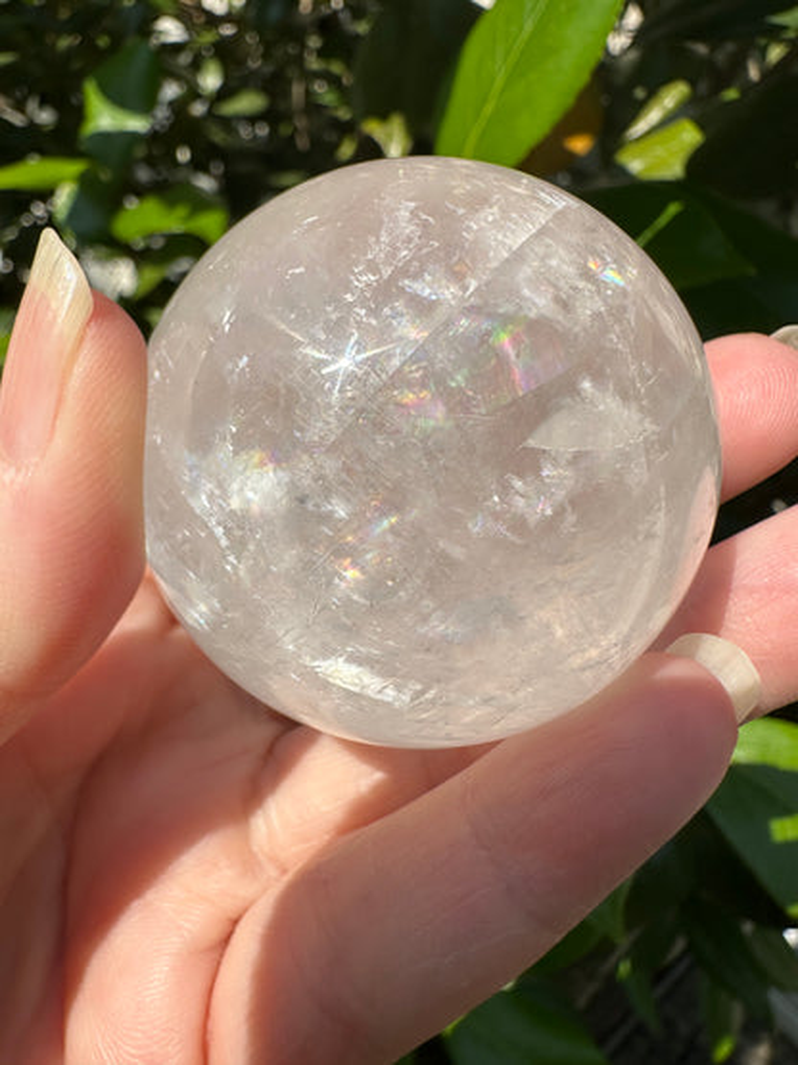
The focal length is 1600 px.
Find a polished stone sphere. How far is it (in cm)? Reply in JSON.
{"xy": [428, 453], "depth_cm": 14.0}
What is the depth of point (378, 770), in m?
0.175
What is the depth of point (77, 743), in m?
0.170
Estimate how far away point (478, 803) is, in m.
0.152
